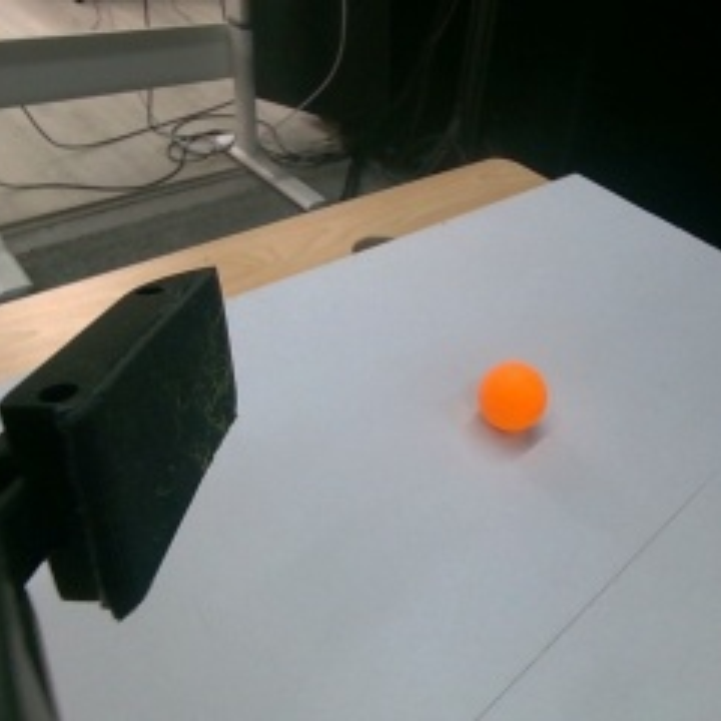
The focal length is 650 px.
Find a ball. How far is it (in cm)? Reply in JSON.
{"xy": [512, 398], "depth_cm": 36.3}
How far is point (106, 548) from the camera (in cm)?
7.0
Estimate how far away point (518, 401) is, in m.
0.362
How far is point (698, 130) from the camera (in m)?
1.319
